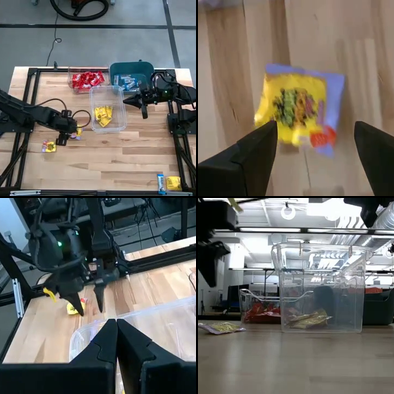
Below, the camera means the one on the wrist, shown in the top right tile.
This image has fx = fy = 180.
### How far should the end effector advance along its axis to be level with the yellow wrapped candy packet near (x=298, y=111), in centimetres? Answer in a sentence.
Moving straight along its axis, the tool tip reaches the level of the yellow wrapped candy packet near (x=298, y=111) after 6.4 centimetres.

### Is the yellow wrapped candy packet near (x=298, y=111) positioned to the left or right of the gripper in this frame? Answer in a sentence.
To bring the tool in line with the yellow wrapped candy packet near (x=298, y=111), nudge it left.

